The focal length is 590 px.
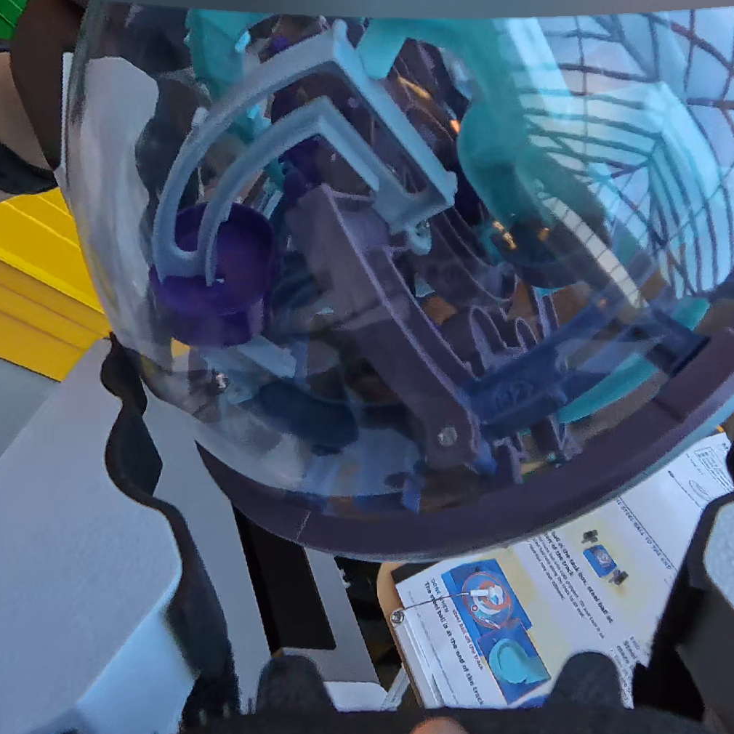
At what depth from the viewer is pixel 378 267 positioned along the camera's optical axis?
9.1 centimetres

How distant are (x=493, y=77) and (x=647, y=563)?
559mm

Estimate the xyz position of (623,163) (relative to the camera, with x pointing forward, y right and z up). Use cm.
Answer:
(8.3, 3.9, 3.1)

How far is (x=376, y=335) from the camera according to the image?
9.4 cm

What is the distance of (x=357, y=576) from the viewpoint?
6.230ft

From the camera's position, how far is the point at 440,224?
0.090 metres

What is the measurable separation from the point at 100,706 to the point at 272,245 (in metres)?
0.065

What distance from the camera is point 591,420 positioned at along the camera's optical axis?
0.290 feet

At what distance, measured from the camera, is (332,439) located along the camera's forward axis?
0.105 metres

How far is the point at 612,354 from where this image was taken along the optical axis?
3.40 inches

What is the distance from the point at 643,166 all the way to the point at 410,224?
0.120 ft

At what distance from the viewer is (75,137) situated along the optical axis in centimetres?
11.2

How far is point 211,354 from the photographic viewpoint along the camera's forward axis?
0.351ft

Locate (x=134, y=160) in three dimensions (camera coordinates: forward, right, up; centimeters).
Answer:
(10.4, -3.8, 3.5)

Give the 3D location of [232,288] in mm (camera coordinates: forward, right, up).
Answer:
(102, -22, 14)
